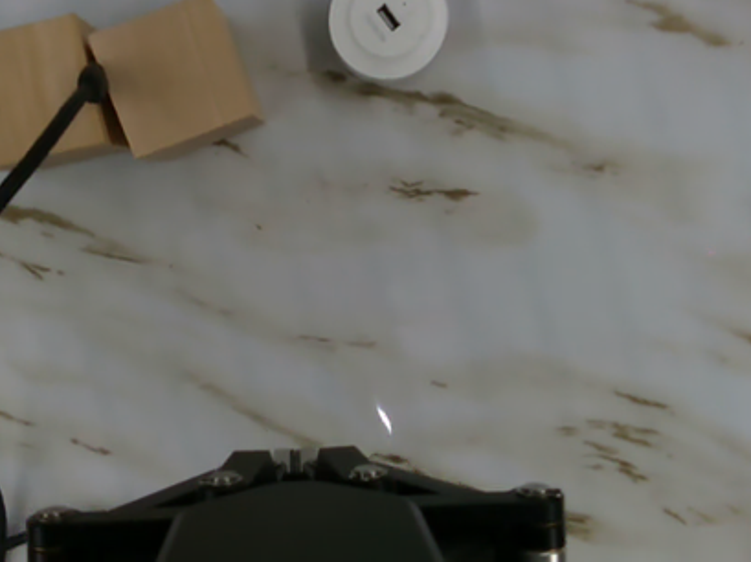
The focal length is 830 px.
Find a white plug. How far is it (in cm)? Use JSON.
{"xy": [390, 8], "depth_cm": 41.3}
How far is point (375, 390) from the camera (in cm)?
44.8
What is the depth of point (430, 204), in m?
0.44
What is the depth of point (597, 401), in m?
0.44
